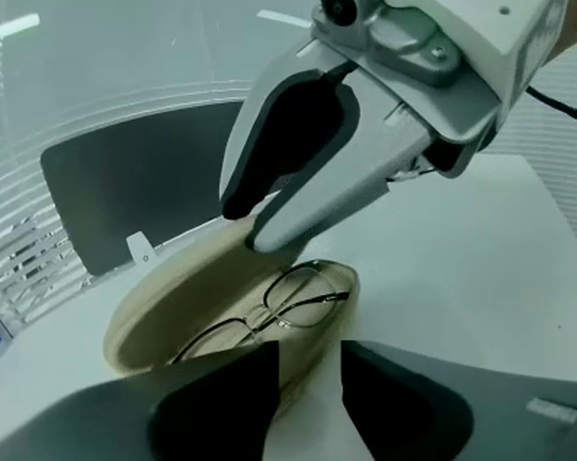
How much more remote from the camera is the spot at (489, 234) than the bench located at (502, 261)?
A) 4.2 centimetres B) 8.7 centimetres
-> A)
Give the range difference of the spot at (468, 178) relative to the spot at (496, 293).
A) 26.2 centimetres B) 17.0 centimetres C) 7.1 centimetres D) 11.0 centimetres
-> A)
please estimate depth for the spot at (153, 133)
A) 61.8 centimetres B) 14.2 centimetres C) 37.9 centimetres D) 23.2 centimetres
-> C)
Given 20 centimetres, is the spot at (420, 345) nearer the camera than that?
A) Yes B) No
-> A)
